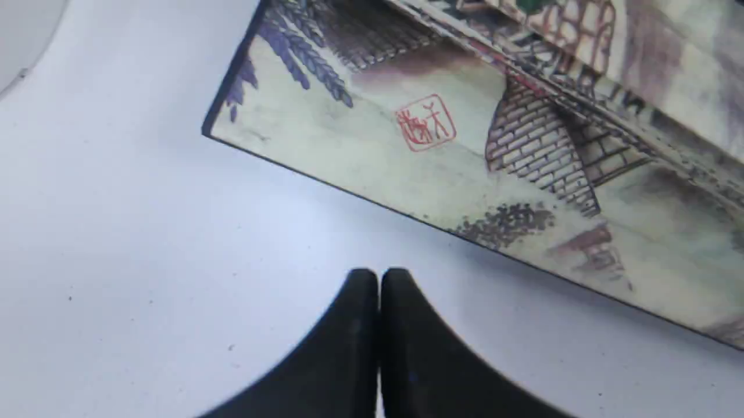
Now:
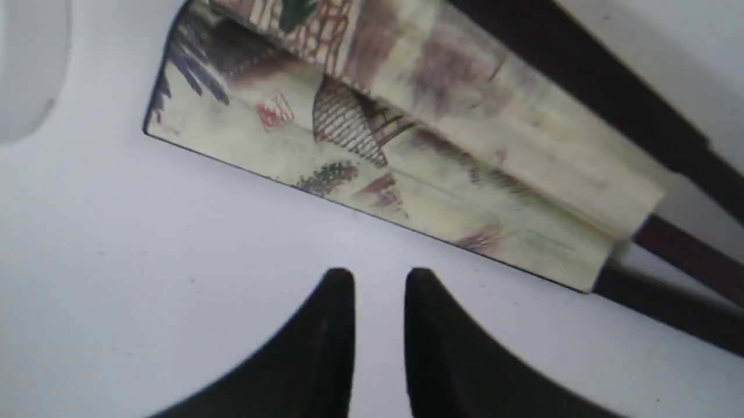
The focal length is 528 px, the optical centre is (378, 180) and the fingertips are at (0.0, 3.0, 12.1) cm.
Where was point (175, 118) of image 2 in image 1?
[261, 117]
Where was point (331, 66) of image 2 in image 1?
[601, 68]
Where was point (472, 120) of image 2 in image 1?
out of view
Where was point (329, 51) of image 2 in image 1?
[597, 48]
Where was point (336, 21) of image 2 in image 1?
[600, 6]
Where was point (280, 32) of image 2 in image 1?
[519, 12]
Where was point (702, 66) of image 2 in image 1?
out of view
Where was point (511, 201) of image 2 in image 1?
out of view
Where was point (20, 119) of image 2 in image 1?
out of view
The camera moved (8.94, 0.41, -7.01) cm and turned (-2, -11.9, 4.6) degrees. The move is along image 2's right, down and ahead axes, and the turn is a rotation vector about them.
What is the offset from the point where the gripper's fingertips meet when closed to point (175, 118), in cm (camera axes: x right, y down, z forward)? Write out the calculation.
In image 1: (261, 117)
Lens distortion: small
Corrected for the turn = (261, 117) rotated by (2, 11.9, -4.6) degrees = (367, 105)
Parallax in x = 367 - 175 = 192 px
Pixels from centre = 367 - 378 = -11 px
Depth = (focal length · move right - pixels from centre · move ahead) / parallax = (528 · 8.94 - (-11) · (-7.01)) / 192 = (4720.32 - 77.11) / 192 = 4643.21 / 192 = 24.2 cm
Right of the camera = (x - centre x) · depth / focal length = (175 - 378) · 24.2 / 528 = -9.3 cm
Down from the camera = (y - centre y) · depth / focal length = (118 - 180) · 24.2 / 528 = -2.8 cm
From the fingertips = (right, down, depth) - fingertips = (-9.3, -2.8, 24.2) - (0.0, 3.0, 12.1) = (-9.3, -5.8, 12.1) cm
Between the fingers? no
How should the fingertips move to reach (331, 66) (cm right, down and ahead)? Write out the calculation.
In image 1: (601, 68)
Lens distortion: small
Corrected for the turn = (601, 68) rotated by (2, 11.9, -4.6) degrees = (735, 9)
Parallax in x = 735 - 331 = 404 px
Pixels from centre = 735 - 378 = 357 px
Depth = (focal length · move right - pixels from centre · move ahead) / parallax = (528 · 8.94 - 357 · (-7.01)) / 404 = (4720.32 - (-2502.57)) / 404 = 7222.89 / 404 = 17.9 cm
Right of the camera = (x - centre x) · depth / focal length = (331 - 378) · 17.9 / 528 = -1.6 cm
Down from the camera = (y - centre y) · depth / focal length = (66 - 180) · 17.9 / 528 = -3.9 cm
From the fingertips = (right, down, depth) - fingertips = (-1.6, -3.9, 17.9) - (0.0, 3.0, 12.1) = (-1.6, -6.9, 5.8) cm
Between the fingers? no
